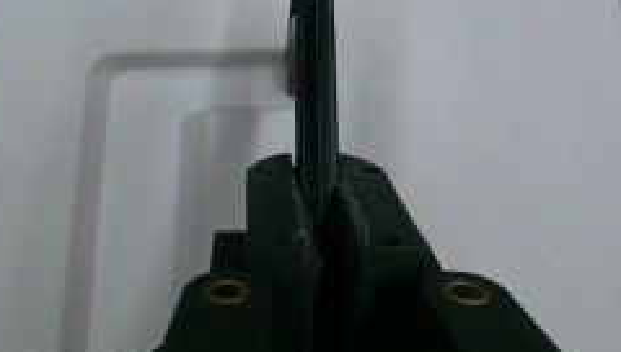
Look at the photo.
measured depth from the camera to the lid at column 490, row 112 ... 13.2 centimetres
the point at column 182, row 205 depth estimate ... 12.9 centimetres
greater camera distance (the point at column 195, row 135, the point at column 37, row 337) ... the point at column 195, row 135
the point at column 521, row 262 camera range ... 12.0 centimetres
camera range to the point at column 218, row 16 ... 14.0 centimetres
